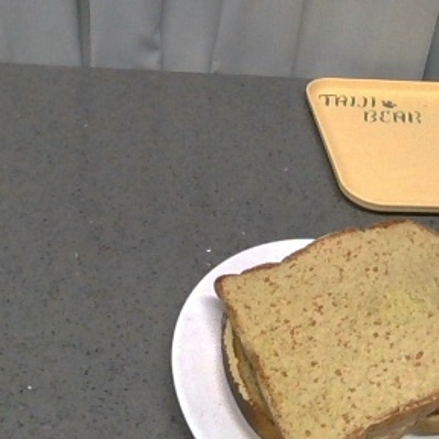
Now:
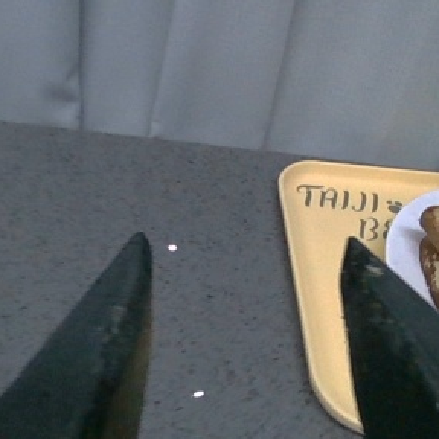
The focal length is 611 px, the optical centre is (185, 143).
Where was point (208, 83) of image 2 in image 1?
[252, 28]
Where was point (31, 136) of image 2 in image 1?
[128, 76]
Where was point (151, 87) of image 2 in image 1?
[212, 35]
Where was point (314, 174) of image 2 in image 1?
[330, 87]
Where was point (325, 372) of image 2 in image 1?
[348, 182]
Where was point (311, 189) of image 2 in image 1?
[328, 96]
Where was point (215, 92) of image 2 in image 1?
[257, 34]
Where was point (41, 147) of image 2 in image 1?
[138, 81]
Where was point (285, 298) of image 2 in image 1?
[319, 153]
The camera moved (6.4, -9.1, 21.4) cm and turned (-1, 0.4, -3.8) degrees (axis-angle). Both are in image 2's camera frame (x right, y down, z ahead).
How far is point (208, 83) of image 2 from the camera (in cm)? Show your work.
Same point in image 1: (252, 28)
Lens distortion: small
Without the rotation = (252, 28) rotated by (1, -0.4, 3.8) degrees = (256, 22)
Disparity in y = 22 - 83 = -61 px
Pixels from centre = 22 - 143 = -121 px
Depth = (focal length × move down - pixels from centre × move ahead) / disparity = (611 × (-9.1) - (-121) × 21.4) / (-61) = (-5560.1 - (-2589.4)) / (-61) = -2970.7 / (-61) = 48.7 cm
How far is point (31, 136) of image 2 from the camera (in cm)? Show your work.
Same point in image 1: (128, 76)
Lens distortion: small
Without the rotation = (128, 76) rotated by (1, -0.4, 3.8) degrees = (129, 61)
Disparity in x = 129 - 31 = 98 px
Pixels from centre = 129 - 185 = -56 px
Depth = (focal length × move right - pixels from centre × move ahead) / disparity = (611 × 6.4 - (-56) × 21.4) / 98 = (3910.4 - (-1198.4)) / 98 = 5108.8 / 98 = 52.1 cm
